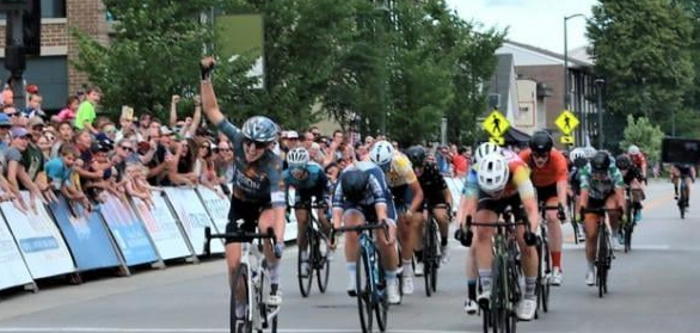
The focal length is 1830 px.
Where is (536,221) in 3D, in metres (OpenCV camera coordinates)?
(1.57, 0.46, 15.56)

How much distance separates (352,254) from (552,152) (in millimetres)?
2277

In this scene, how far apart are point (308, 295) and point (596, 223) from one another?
3504mm

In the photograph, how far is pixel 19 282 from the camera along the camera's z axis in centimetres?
2073

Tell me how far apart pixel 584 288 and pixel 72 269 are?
20.8 ft

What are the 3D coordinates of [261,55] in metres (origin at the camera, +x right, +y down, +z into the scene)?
(-1.73, -2.16, 35.45)

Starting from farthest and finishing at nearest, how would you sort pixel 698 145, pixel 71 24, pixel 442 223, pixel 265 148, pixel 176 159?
pixel 71 24, pixel 176 159, pixel 442 223, pixel 265 148, pixel 698 145

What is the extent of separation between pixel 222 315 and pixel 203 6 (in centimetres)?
1987

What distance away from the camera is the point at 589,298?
20.7 metres

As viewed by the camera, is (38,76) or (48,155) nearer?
(48,155)

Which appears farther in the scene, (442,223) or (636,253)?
(636,253)

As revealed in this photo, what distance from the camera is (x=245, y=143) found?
14.7m

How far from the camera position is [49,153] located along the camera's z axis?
23089mm

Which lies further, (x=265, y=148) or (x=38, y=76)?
(x=38, y=76)

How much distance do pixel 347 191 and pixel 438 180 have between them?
16.4ft

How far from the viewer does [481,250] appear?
15.1m

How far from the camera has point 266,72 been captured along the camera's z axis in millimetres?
40992

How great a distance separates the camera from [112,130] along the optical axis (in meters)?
27.2

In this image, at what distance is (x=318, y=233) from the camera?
2143 cm

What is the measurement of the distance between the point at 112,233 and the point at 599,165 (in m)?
6.61

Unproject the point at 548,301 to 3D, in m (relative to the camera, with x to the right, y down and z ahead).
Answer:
(2.15, 1.46, 20.06)

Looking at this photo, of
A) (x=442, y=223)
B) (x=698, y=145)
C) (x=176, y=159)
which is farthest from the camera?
(x=176, y=159)

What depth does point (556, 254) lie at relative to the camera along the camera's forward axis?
20096 mm
